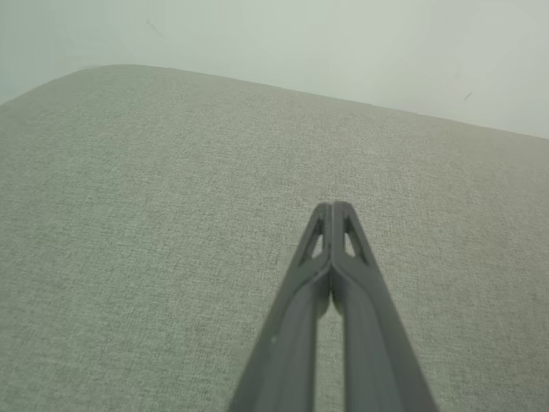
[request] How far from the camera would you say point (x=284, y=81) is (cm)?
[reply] 64.7 centimetres
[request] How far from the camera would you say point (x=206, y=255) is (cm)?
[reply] 22.6 centimetres
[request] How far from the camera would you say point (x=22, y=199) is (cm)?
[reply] 25.8 centimetres
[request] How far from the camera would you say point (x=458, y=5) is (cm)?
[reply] 52.9 centimetres
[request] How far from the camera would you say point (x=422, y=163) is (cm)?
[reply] 32.6 centimetres
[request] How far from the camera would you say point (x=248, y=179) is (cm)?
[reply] 28.3 centimetres
